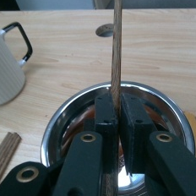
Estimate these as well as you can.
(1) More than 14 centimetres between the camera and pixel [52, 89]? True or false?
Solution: true
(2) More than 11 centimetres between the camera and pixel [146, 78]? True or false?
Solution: true
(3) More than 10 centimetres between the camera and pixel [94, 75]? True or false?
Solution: true
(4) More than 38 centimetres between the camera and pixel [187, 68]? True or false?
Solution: false
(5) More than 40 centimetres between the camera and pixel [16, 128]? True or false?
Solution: false
